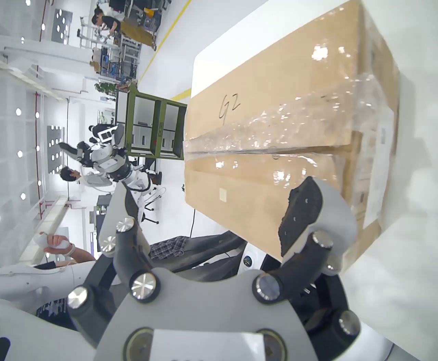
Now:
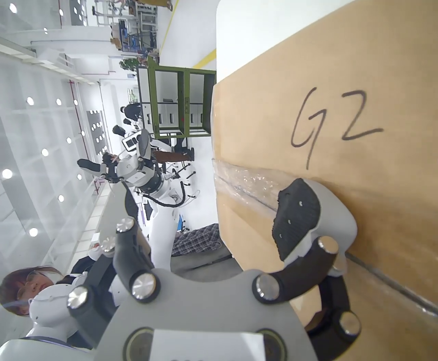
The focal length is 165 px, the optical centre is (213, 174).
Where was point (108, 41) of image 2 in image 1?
[87, 63]
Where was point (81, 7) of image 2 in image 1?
[65, 26]
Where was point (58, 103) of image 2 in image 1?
[17, 112]
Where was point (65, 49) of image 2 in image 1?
[40, 61]
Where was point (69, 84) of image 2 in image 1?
[35, 96]
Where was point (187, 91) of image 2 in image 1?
[162, 118]
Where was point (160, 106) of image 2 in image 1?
[134, 127]
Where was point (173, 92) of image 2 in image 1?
[148, 117]
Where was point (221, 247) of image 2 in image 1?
[184, 255]
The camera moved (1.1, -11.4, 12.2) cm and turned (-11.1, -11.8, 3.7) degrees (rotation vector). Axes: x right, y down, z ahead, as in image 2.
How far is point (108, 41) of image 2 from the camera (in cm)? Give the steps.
Same point in image 1: (87, 63)
Lens distortion: too large to triangulate
Estimated depth ≈ 499.4 cm
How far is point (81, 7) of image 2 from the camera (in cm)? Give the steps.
Same point in image 1: (65, 26)
Lens distortion: too large to triangulate
Estimated depth ≈ 445.0 cm
